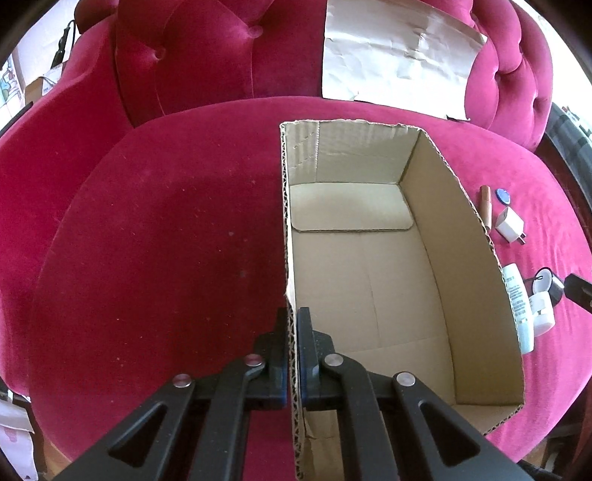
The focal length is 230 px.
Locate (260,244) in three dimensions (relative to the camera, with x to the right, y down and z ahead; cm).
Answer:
(-2.7, 0.3, 17.6)

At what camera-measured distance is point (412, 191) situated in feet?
0.598

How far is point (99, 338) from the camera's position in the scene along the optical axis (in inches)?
4.96

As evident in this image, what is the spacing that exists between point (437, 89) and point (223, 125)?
400 mm

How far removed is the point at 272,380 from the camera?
68mm

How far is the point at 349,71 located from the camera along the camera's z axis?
12.26 inches

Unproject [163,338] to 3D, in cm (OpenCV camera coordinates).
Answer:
(-9.3, 6.8, 13.3)

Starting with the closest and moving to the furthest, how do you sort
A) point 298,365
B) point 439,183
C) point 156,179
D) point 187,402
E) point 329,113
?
point 187,402 → point 298,365 → point 439,183 → point 156,179 → point 329,113

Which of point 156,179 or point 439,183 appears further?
point 156,179

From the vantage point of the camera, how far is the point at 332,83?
12.80 inches

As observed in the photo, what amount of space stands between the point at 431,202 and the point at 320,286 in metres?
0.108

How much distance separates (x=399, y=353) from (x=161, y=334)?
164mm

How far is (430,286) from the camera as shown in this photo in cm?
15.1

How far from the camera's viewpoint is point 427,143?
0.492ft

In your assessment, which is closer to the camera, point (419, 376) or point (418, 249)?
point (419, 376)

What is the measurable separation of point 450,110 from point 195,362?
54.8cm

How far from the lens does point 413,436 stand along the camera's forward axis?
4.0 cm

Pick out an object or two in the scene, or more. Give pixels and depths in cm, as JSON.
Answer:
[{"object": "red velvet chair", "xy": [163, 239], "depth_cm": 18.0}, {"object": "cardboard box", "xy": [370, 266], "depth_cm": 16.2}]
